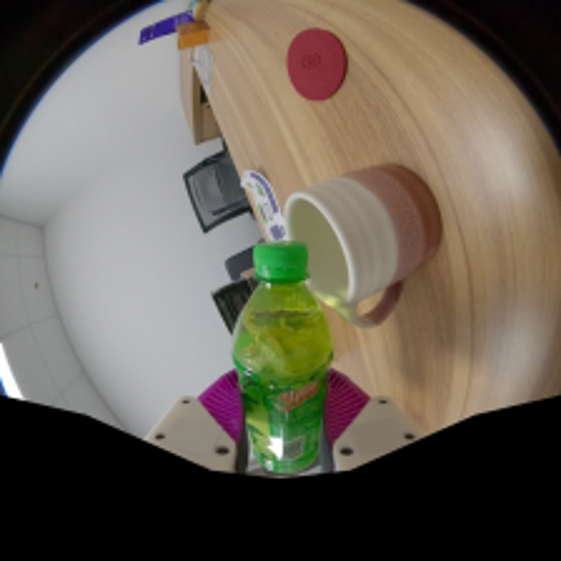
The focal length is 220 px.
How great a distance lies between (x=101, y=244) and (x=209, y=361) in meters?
1.361

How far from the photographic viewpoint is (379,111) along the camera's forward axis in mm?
107

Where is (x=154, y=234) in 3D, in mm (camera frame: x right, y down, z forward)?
(-980, -346, 1448)

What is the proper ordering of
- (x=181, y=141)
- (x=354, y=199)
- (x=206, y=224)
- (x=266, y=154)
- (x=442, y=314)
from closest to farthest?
(x=354, y=199) < (x=442, y=314) < (x=266, y=154) < (x=206, y=224) < (x=181, y=141)

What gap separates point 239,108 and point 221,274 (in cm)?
140.7

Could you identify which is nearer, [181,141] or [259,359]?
[259,359]

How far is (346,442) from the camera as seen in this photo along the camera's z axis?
0.207 ft

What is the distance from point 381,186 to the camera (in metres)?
0.106

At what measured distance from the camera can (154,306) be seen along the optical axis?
150.1 cm

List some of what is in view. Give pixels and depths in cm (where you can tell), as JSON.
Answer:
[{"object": "light wooden table", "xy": [427, 113]}, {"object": "white cup", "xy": [346, 244], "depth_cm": 9.6}, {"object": "green plastic bottle", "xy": [281, 364], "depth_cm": 9.2}, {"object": "round red coaster-like disc", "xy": [316, 61]}]

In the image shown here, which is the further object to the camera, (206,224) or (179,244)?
(179,244)

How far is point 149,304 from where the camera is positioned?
1.487 meters

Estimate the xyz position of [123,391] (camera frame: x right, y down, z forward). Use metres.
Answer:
(-1.496, 1.068, 1.430)

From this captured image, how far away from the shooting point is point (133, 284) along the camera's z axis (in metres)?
1.437

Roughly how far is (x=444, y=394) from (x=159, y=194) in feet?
6.123

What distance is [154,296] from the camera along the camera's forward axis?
58.90 inches

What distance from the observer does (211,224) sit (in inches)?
48.09

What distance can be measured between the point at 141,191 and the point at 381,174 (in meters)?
1.831
